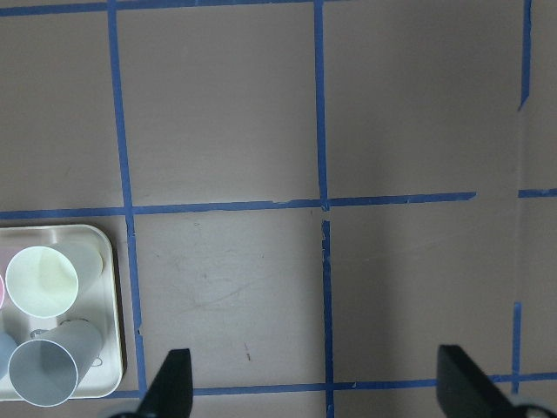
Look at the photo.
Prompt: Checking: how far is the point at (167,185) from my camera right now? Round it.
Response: 49 centimeters.

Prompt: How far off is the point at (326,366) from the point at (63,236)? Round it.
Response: 37 centimeters.

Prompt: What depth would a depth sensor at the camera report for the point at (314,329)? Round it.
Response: 51 centimeters.

